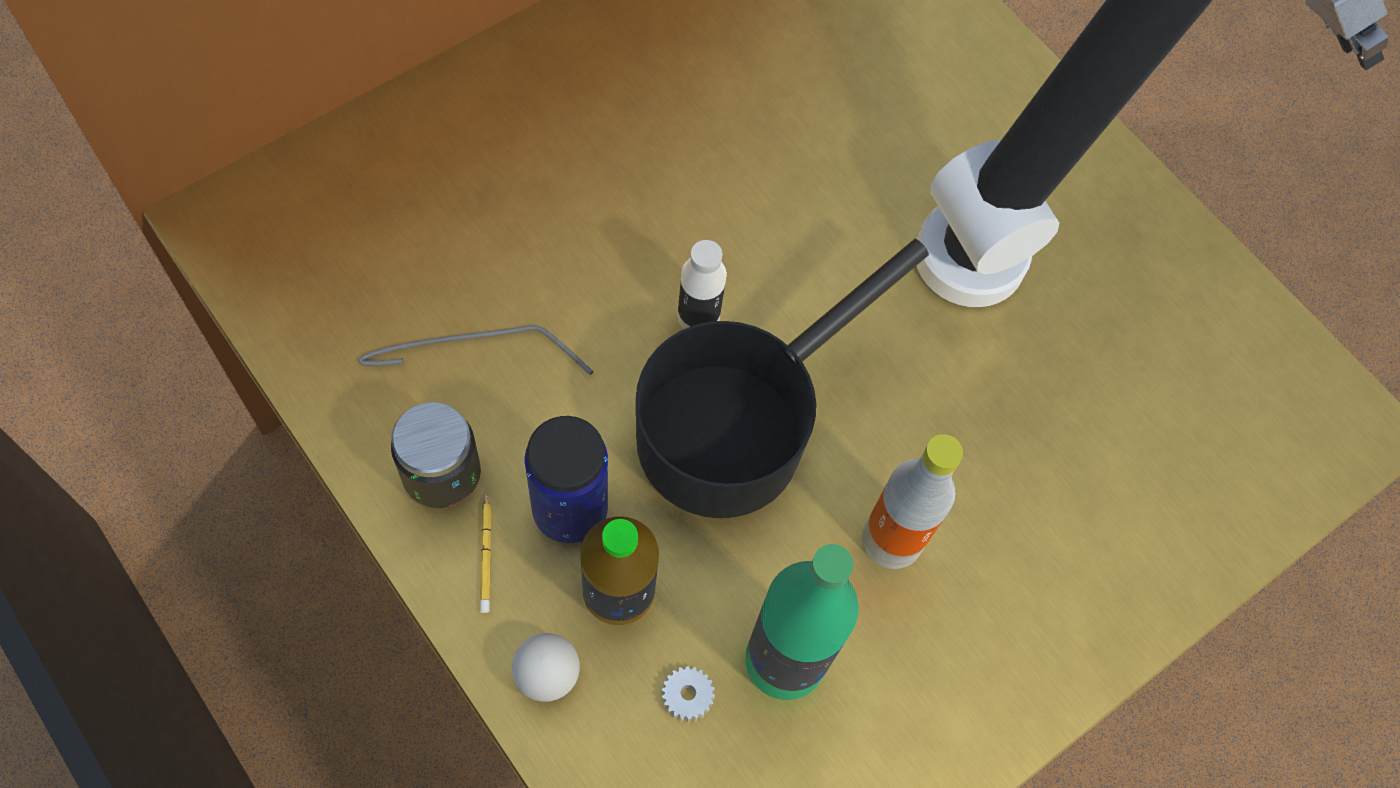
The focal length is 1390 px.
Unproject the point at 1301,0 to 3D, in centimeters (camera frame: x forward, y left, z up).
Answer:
(245.1, -106.4, 69.6)

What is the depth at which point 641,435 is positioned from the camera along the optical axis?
4.235 ft

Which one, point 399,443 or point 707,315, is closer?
point 399,443

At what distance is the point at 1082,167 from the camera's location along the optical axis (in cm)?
154.5

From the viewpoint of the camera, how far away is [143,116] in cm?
134.5

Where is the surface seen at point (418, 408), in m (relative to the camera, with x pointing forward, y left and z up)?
(1.276, 0.259, -0.013)

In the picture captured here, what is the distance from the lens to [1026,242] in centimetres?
137.4

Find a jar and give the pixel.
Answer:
(567, 478)

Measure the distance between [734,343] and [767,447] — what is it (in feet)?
0.358

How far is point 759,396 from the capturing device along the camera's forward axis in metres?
1.401

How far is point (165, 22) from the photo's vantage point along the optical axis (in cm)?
126.9

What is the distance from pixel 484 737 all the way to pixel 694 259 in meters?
0.833

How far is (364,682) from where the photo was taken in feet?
6.108

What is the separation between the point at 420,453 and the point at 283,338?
0.246 metres

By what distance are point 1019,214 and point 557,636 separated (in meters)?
0.594

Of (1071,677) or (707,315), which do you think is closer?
(1071,677)

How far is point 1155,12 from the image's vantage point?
112.6cm

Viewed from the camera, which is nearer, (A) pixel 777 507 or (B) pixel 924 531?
(B) pixel 924 531
